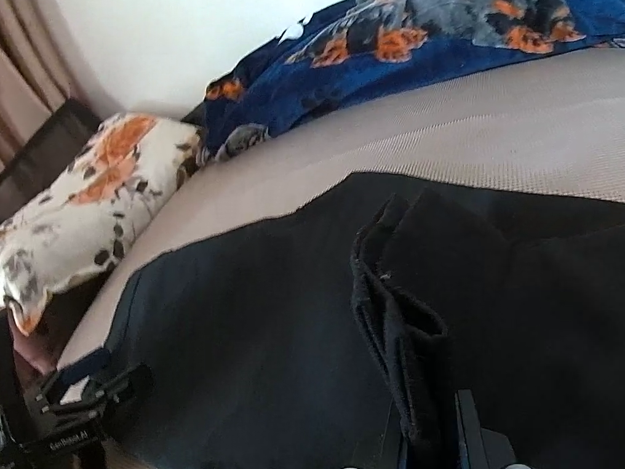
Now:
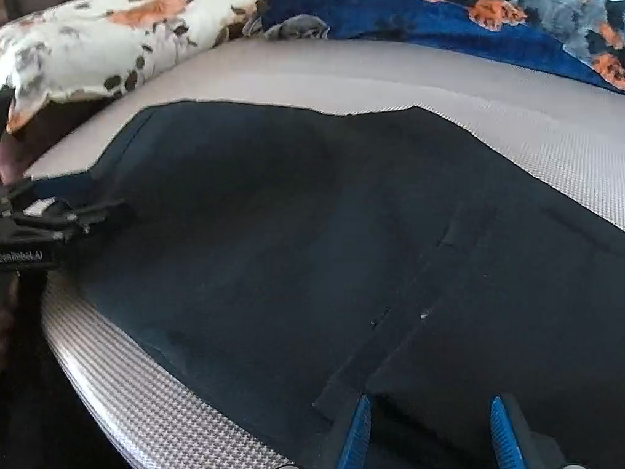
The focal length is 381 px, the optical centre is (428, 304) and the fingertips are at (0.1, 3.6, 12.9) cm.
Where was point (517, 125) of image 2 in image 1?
[454, 142]
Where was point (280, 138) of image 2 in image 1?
[249, 257]
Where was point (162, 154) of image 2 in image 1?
[159, 309]
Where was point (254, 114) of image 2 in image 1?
[222, 243]
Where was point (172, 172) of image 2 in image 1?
[172, 321]
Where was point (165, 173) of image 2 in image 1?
[167, 325]
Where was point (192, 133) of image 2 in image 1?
[178, 281]
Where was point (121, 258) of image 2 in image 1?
[154, 415]
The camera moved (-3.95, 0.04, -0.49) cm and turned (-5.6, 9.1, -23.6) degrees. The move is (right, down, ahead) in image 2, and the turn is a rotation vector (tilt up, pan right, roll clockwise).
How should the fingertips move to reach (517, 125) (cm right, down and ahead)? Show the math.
In image 1: (454, 142)
Lens distortion: significant, but it mostly cancels in the depth
Without the rotation = (454, 142) rotated by (5.6, -9.1, 23.6) degrees = (468, 112)
Parallax in x = 468 − 517 = -49 px
Pixels from centre = 468 − 428 = 40 px
Depth = (focal length × move right − pixels from centre × move ahead) ÷ parallax = (381 × (-3.95) − 40 × (-0.49)) ÷ (-49) = (-1504.95 − (-19.6)) ÷ (-49) = -1485.35 ÷ (-49) = 30.3 cm
Right of the camera ≈ 7.9 cm
Down from the camera ≈ -15.9 cm
From the fingertips = (right, down, depth) − fingertips = (7.9, -15.9, 30.3) − (0.1, 3.6, 12.9) = (7.8, -19.5, 17.4) cm
Would the fingertips close on that exact spot? no
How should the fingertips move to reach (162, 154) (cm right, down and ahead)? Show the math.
In image 1: (159, 309)
Lens distortion: significant, but it mostly cancels in the depth
Without the rotation = (159, 309) rotated by (5.6, -9.1, 23.6) degrees = (84, 131)
Parallax in x = 84 − 162 = -78 px
Pixels from centre = 84 − 428 = -344 px
Depth = (focal length × move right − pixels from centre × move ahead) ÷ parallax = (381 × (-3.95) − (-344) × (-0.49)) ÷ (-78) = (-1504.95 − 168.56) ÷ (-78) = -1673.51 ÷ (-78) = 21.5 cm
Right of the camera ≈ -19.7 cm
Down from the camera ≈ -11.2 cm
From the fingertips = (right, down, depth) − fingertips = (-19.7, -11.2, 21.5) − (0.1, 3.6, 12.9) = (-19.8, -14.8, 8.6) cm
Would the fingertips close on that exact spot? no
